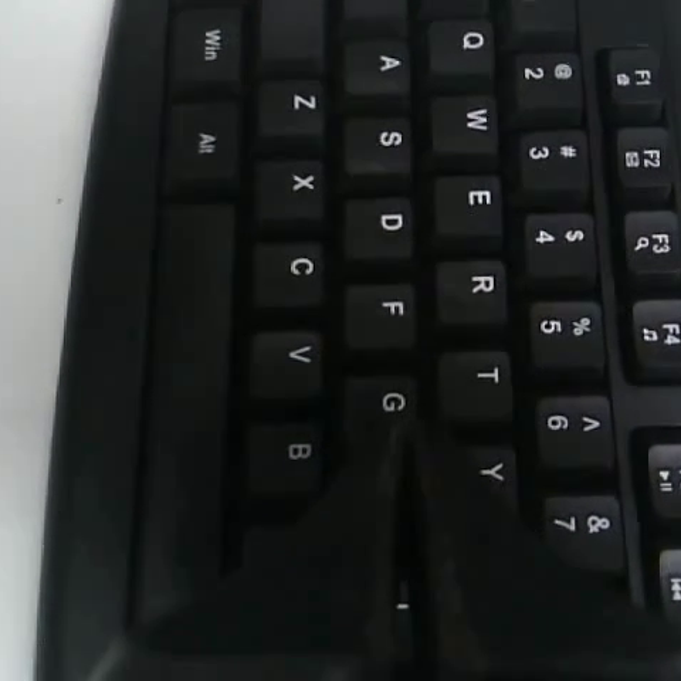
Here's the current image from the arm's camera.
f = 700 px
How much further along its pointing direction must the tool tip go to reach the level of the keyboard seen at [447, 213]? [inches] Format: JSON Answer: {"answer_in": 1.8}
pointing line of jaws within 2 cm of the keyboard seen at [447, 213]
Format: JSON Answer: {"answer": false}
